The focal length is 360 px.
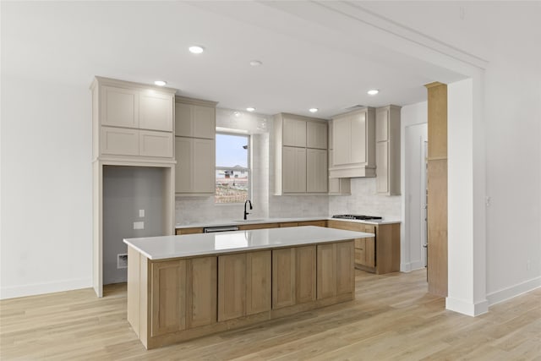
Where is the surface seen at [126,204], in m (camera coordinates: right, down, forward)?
(-2.10, 0.34, 5.23)

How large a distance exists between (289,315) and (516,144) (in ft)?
11.4

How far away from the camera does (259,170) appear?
6.85 meters

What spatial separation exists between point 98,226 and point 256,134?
334cm

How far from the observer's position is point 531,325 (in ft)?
11.6

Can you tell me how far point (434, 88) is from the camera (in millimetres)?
4582

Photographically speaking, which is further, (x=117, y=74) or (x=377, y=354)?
(x=117, y=74)

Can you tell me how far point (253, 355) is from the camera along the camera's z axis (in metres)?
2.87

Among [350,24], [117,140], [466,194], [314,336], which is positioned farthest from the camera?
[117,140]

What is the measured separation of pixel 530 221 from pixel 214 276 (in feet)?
13.8

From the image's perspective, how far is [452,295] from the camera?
13.1 ft

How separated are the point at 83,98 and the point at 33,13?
7.19 ft

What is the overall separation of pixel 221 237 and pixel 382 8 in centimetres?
255

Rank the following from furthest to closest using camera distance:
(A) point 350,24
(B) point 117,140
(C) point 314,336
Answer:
(B) point 117,140
(C) point 314,336
(A) point 350,24

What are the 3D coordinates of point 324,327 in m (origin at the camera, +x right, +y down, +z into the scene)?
(0.51, 1.41, 3.44)

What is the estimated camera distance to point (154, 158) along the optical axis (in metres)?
4.82

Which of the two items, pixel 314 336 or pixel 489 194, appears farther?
pixel 489 194

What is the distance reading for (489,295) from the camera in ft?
13.4

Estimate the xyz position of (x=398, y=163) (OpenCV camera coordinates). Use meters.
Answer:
(2.16, -0.28, 6.04)

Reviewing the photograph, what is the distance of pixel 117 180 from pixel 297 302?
3.11 m

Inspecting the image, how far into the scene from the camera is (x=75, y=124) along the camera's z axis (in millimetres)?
4895

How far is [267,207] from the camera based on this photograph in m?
6.67

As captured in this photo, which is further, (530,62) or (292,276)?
(530,62)
